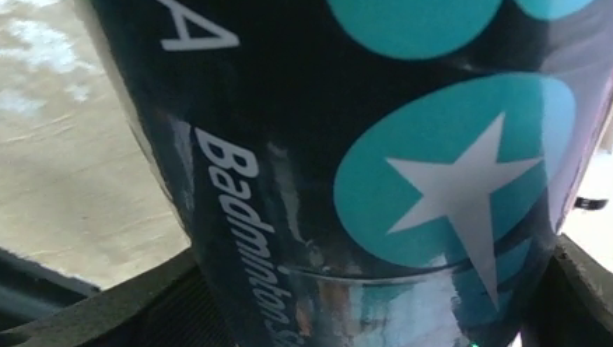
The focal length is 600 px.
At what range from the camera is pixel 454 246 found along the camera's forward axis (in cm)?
7.8

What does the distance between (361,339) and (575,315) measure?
35 mm

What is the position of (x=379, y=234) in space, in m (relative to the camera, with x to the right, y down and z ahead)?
(0.009, 0.007, 0.075)

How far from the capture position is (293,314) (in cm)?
9.2

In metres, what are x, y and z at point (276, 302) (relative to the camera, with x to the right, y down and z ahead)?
(-0.004, 0.018, 0.091)

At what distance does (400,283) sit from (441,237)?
0.033 feet

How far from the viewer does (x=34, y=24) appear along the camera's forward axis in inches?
5.77

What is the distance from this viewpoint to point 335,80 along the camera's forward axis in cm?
5.9

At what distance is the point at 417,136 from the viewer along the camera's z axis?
0.06m

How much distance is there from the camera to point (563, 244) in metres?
0.12

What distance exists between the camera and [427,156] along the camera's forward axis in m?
0.07

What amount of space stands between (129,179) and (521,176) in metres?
0.15

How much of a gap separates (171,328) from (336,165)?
0.04 meters

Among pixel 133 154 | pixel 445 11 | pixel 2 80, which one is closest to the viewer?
pixel 445 11

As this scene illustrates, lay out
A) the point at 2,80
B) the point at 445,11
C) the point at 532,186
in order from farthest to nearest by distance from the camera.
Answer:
the point at 2,80 > the point at 532,186 > the point at 445,11

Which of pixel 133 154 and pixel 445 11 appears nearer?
pixel 445 11

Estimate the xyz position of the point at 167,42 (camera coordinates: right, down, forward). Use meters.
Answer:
(-0.013, -0.013, 0.062)

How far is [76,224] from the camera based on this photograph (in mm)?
208

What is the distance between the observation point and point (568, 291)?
9.9 cm

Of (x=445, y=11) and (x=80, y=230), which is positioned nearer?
(x=445, y=11)

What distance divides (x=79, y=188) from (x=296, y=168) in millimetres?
142

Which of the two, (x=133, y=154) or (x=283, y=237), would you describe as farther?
(x=133, y=154)

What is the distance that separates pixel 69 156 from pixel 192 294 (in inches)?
3.68
